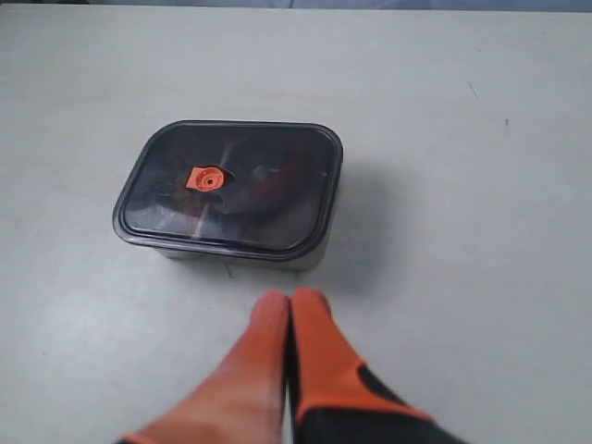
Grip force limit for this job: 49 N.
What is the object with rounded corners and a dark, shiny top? A lidded container
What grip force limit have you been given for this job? My grip force limit for this job is 49 N.
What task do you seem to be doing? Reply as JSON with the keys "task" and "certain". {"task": "approaching a container, perhaps to grasp it or open its lid", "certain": false}
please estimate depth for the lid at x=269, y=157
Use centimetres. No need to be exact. 43 cm
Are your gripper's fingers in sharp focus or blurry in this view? Blurry
